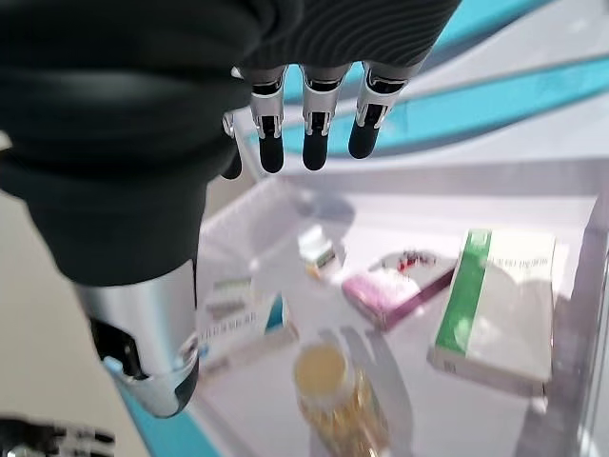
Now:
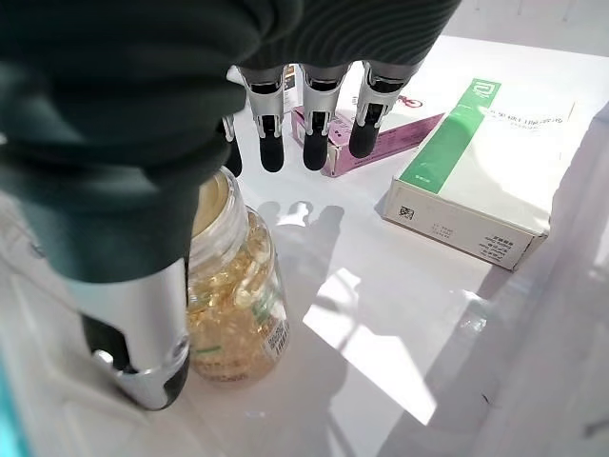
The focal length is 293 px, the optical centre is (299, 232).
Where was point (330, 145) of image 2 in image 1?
[378, 313]
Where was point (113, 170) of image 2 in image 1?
on the gripper
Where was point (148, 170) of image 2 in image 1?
on the gripper
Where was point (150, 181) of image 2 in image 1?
on the gripper
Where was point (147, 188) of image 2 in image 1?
on the gripper
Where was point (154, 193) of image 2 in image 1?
on the gripper
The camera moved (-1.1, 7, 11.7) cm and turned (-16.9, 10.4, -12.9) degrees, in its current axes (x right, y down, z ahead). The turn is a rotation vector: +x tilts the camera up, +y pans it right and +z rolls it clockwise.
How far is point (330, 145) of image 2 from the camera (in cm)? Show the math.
Same point in image 1: (378, 313)
Lens distortion: small
Corrected for the turn = (378, 313) rotated by (16.9, -10.4, 12.9) degrees = (312, 233)
Disparity in y = 233 - 145 = 88 px
Pixels from centre = 233 - 232 = 1 px
Depth = (focal length * move down - pixels from centre * move ahead) / disparity = (293 * 7 - 1 * 11.7) / 88 = (2051 - 11.7) / 88 = 2039.3 / 88 = 23.2 cm
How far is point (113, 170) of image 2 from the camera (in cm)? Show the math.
Same point in image 1: it moves with the camera, so can't triangulate
Estimated depth ~ 4.6 cm
